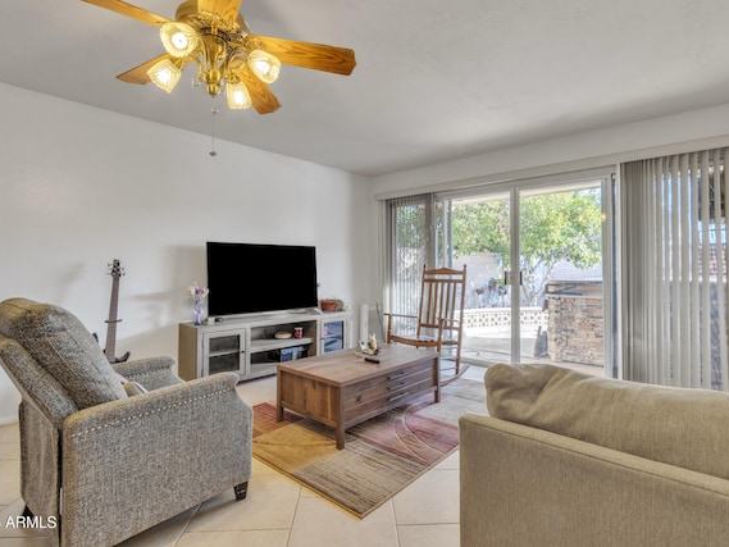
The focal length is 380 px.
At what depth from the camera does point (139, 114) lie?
321cm

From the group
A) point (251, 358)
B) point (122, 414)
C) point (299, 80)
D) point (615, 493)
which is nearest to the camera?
point (615, 493)

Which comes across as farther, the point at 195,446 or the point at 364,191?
the point at 364,191

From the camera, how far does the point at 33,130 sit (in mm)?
2817

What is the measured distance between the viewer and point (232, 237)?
3902mm

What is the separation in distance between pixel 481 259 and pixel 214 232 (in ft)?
9.31

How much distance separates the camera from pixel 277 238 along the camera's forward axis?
14.0ft

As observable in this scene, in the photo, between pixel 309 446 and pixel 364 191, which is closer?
pixel 309 446

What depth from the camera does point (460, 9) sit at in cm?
184

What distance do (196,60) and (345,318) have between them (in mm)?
3117

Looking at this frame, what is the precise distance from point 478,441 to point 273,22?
2.11 meters

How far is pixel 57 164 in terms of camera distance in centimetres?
291

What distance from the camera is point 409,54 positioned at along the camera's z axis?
2.23m

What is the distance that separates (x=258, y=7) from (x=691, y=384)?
383cm

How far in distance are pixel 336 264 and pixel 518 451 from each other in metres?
4.13

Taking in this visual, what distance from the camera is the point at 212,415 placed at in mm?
1662

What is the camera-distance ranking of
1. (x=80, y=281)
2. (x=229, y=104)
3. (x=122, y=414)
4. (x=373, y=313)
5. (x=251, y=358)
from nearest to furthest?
(x=122, y=414), (x=229, y=104), (x=80, y=281), (x=251, y=358), (x=373, y=313)

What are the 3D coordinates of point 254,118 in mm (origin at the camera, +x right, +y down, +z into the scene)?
(-913, -1291, 3229)

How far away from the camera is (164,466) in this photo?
1.52 m

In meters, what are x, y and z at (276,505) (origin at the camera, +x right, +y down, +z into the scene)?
(-0.41, 1.08, 1.80)

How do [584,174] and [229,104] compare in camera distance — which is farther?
[584,174]

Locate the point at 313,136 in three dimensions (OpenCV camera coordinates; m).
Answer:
(-0.48, -1.30, 3.65)

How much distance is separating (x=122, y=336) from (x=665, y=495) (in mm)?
3608
